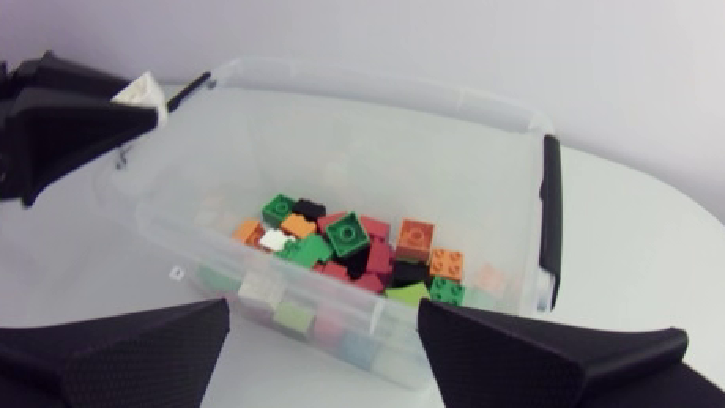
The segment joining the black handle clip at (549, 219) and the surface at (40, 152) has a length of 23.7 centimeters.
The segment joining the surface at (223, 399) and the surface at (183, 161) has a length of 20.9 centimeters.
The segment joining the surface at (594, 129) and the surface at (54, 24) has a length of 126.9 centimeters.
